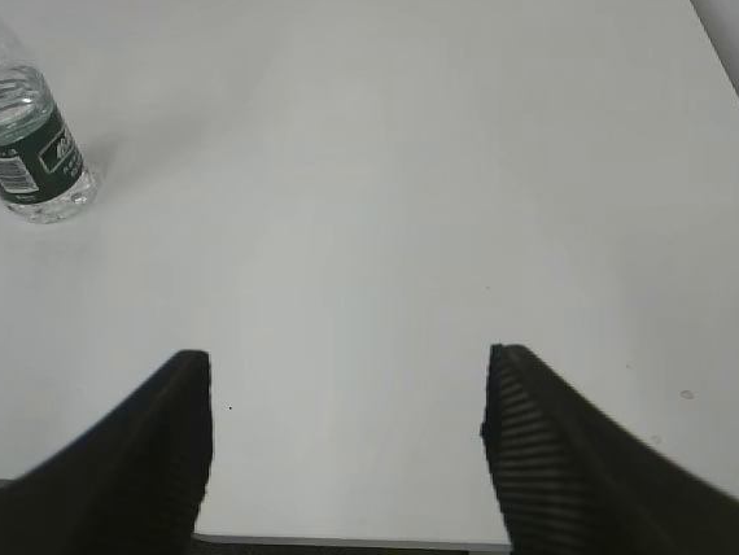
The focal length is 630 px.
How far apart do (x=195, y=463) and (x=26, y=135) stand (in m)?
0.350

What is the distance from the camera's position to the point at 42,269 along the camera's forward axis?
41.6 cm

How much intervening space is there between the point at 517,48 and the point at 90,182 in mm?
375

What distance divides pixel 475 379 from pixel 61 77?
41.7 centimetres

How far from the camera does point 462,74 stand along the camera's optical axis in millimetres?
543

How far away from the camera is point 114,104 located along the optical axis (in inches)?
20.01

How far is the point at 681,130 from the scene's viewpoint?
51.0cm

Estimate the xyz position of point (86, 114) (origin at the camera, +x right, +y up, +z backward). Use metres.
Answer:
(-0.224, 0.129, -0.501)

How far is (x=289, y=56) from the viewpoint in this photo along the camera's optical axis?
0.550 metres

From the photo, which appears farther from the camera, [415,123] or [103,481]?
[415,123]

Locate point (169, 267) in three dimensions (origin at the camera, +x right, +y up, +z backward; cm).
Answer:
(-13.3, 0.6, -42.0)

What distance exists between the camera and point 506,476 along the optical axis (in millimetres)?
111

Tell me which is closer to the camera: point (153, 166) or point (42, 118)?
point (42, 118)

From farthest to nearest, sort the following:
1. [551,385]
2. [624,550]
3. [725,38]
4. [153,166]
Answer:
[725,38], [153,166], [551,385], [624,550]

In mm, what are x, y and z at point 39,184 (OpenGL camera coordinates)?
(-214, 60, -411)

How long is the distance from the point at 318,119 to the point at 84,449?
447mm

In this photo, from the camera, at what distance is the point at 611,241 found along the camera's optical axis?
443 millimetres

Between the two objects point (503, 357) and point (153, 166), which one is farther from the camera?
point (153, 166)

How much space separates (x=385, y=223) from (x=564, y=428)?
36.4 cm

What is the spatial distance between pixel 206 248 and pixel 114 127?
0.479 feet

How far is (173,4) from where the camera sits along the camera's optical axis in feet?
1.930

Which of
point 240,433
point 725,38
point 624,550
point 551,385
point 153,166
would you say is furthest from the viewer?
point 725,38

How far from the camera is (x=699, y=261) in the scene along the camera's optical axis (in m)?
0.436
